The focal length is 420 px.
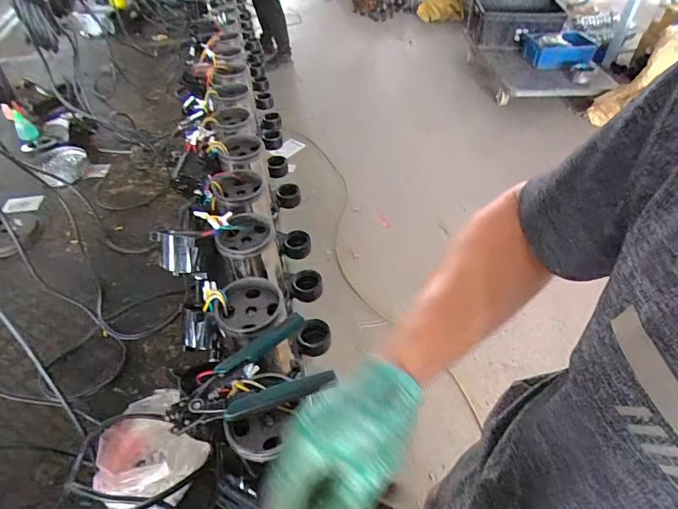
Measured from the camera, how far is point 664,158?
245 mm

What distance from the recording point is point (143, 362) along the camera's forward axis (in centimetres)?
70.5

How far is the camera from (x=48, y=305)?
777 millimetres

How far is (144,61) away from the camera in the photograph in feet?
4.666

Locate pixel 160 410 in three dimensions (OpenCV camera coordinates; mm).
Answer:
(-243, 213, 573)

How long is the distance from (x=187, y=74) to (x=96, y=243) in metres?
0.503

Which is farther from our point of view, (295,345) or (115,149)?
(115,149)

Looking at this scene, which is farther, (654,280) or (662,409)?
(654,280)

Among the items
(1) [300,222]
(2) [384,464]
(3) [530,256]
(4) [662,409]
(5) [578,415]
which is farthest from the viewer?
(1) [300,222]

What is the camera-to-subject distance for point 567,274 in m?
0.370

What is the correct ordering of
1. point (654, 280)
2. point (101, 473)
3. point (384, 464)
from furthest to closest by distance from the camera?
point (101, 473) > point (384, 464) > point (654, 280)

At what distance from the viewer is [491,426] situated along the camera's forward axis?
1.407ft

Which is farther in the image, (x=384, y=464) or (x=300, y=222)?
(x=300, y=222)

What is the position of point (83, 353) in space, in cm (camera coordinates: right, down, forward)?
(-42.2, 16.4, 69.4)

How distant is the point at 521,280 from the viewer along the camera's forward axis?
1.311 feet

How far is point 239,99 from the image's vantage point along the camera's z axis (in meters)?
0.948

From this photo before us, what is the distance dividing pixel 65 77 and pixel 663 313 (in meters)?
1.355

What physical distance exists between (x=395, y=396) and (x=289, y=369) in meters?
0.370

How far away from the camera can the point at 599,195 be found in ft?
0.992

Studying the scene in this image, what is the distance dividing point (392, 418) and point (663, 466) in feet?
0.492

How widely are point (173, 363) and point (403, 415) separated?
0.523 meters

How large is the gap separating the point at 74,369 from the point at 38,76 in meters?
1.373

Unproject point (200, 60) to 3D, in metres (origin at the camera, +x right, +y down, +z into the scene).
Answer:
(-0.360, -0.504, 1.092)
